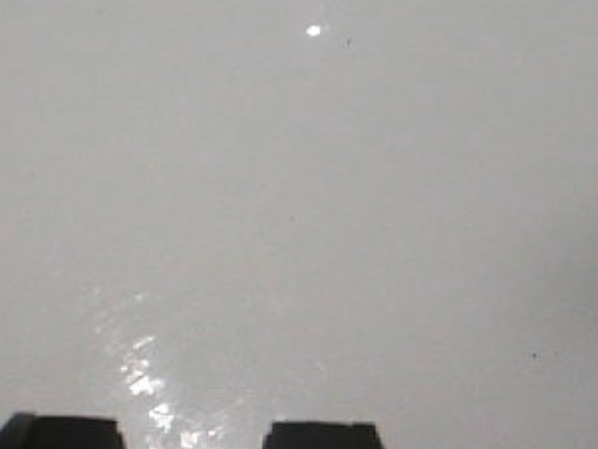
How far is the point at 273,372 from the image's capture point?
17.13 inches

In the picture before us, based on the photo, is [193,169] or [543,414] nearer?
[543,414]

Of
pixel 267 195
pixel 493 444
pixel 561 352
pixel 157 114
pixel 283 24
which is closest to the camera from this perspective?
pixel 493 444

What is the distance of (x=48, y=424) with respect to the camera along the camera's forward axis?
11.8 centimetres

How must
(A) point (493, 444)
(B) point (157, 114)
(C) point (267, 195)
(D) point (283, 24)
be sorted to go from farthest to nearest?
(D) point (283, 24)
(B) point (157, 114)
(C) point (267, 195)
(A) point (493, 444)

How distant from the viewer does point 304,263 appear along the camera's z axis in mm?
476

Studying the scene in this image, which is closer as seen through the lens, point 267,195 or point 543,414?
point 543,414

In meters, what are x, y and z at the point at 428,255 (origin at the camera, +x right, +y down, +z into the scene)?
(0.061, 0.015, 0.473)

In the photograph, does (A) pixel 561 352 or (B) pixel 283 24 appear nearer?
(A) pixel 561 352

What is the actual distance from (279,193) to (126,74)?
0.472 ft

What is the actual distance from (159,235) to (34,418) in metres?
0.380

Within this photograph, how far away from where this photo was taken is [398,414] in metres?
0.417

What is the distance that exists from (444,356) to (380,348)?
2.8cm

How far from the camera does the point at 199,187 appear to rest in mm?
517

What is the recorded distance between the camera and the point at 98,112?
56.6cm

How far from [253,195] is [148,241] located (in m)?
0.060

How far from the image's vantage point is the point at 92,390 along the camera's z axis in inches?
17.16

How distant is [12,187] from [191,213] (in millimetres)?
107

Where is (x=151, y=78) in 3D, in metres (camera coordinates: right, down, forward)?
(-0.088, -0.088, 0.582)

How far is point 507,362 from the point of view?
0.430 meters

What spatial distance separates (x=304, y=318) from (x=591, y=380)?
124 millimetres

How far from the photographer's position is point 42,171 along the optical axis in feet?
1.758

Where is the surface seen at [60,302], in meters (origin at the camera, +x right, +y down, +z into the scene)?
(-0.118, 0.039, 0.472)
